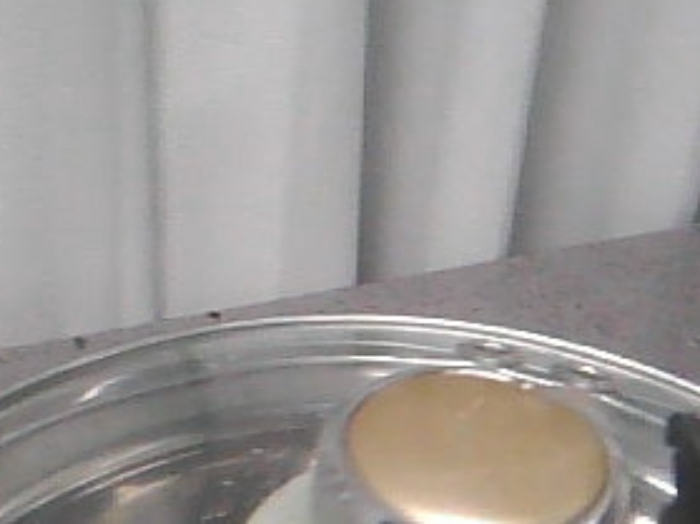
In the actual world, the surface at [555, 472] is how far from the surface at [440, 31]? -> 42.6 cm
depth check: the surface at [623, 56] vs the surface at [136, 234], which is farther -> the surface at [623, 56]
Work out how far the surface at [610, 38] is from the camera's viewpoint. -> 63.1 cm
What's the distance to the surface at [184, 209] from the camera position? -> 54.7 cm
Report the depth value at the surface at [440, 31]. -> 58.2 cm
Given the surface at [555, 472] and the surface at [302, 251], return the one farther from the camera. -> the surface at [302, 251]
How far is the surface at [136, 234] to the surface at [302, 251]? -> 8.2 cm
